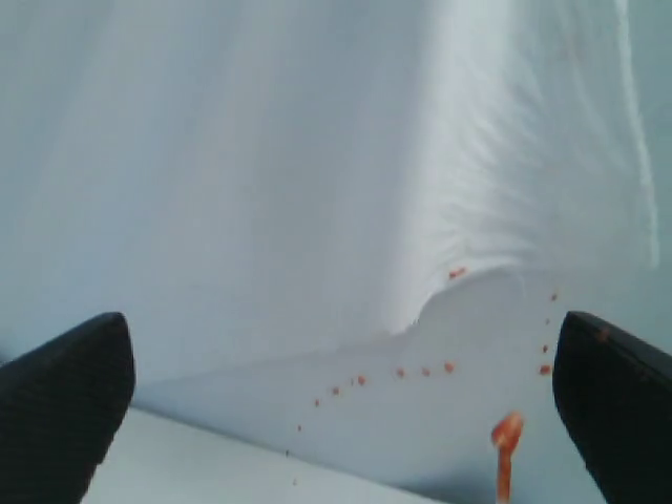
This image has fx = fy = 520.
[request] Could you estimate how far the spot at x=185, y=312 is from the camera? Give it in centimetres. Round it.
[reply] about 52 centimetres
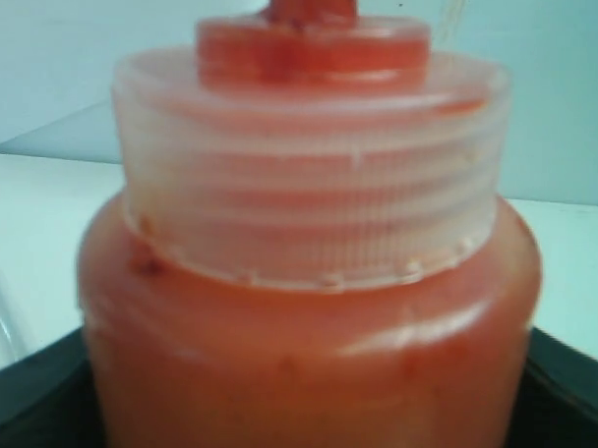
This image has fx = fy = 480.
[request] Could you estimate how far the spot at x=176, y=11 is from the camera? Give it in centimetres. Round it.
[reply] about 43 centimetres
